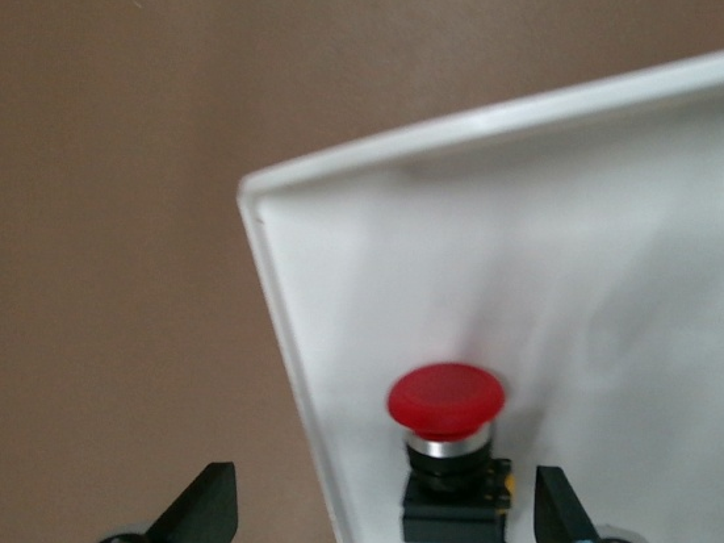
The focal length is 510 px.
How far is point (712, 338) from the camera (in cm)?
18.0
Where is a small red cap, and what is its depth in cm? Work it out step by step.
Pixel: (442, 402)
Edge pixels: (388, 402), (502, 402)
Apparent size = 502 - 388 = 114 px
Actual size: about 4.0 cm
Distance from the camera = focal length * actual size / apparent size = 510 * 4.0 / 114 = 17.9 cm
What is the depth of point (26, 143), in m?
0.330
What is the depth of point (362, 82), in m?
0.294
